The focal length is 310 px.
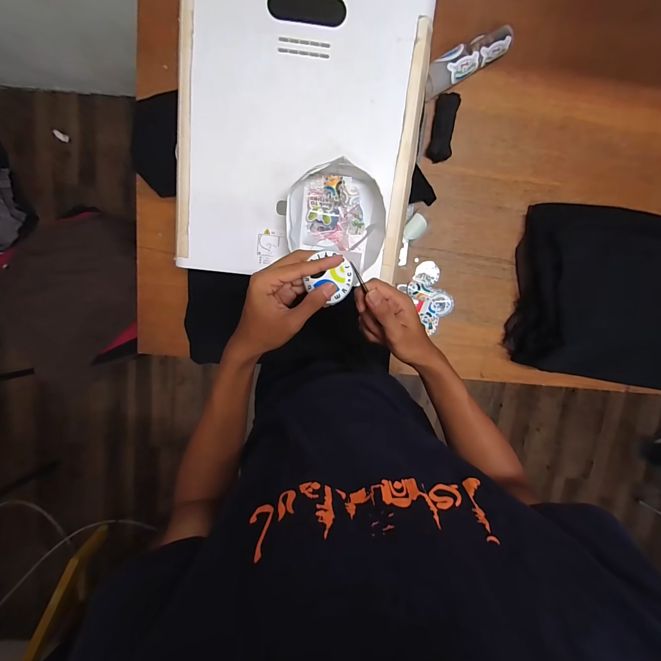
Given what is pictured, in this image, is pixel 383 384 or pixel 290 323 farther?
pixel 383 384

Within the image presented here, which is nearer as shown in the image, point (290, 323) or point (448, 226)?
point (290, 323)

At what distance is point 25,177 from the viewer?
4.593 ft

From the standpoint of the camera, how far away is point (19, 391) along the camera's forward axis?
4.831 feet

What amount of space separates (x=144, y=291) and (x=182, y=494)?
49.4 centimetres

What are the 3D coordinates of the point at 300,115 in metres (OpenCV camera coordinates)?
(-0.050, -0.359, 0.512)

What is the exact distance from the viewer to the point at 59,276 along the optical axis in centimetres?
102.9

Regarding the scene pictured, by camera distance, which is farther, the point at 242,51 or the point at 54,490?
the point at 54,490

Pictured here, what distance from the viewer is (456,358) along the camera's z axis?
758mm

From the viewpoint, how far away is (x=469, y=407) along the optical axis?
0.41m

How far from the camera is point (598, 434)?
5.481 ft

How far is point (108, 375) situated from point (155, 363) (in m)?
0.20

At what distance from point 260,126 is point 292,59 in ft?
0.38

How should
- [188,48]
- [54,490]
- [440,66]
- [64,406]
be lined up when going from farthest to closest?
1. [54,490]
2. [64,406]
3. [440,66]
4. [188,48]

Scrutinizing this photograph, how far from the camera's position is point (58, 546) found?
5.151ft

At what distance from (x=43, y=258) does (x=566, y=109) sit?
146.8 centimetres

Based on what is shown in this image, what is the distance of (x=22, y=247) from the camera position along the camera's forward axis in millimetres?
884

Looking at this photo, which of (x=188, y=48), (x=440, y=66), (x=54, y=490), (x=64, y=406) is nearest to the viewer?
(x=188, y=48)

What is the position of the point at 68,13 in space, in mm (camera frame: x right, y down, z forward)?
(-1078, -1306, 1259)

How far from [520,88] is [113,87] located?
5.569 feet

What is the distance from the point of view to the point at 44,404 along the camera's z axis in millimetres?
1541

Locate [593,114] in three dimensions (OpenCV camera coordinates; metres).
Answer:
(0.585, -0.481, 0.680)

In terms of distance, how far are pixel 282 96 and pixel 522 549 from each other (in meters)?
0.66
